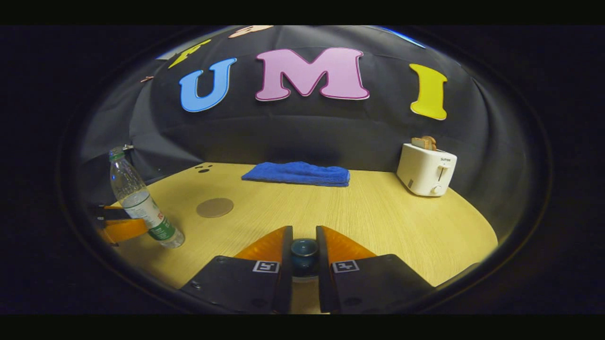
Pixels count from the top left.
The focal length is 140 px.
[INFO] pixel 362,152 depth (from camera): 18.3in
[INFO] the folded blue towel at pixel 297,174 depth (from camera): 18.3in
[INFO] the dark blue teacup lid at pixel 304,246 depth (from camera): 4.2in
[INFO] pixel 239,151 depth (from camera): 21.4in
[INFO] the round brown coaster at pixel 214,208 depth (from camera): 11.4in
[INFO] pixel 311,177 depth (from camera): 17.0in
